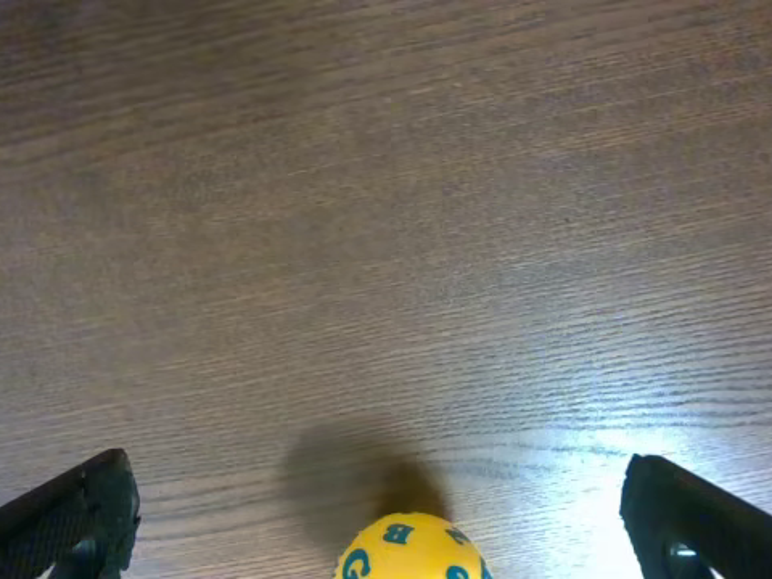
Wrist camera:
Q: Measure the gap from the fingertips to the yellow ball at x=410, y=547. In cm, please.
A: 11.6 cm.
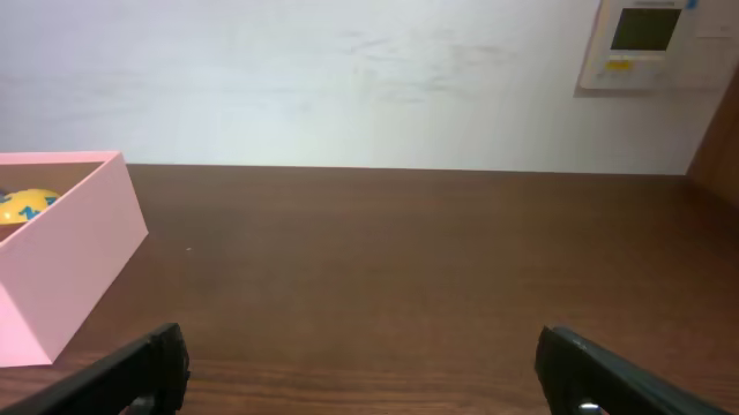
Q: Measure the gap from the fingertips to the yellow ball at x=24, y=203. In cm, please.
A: 42.9 cm.
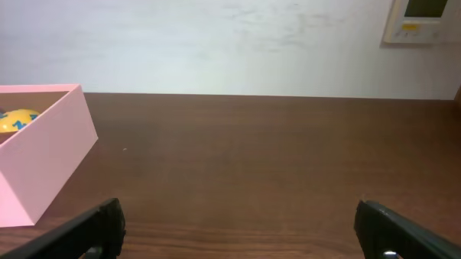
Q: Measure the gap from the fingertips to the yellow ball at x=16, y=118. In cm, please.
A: 42.9 cm.
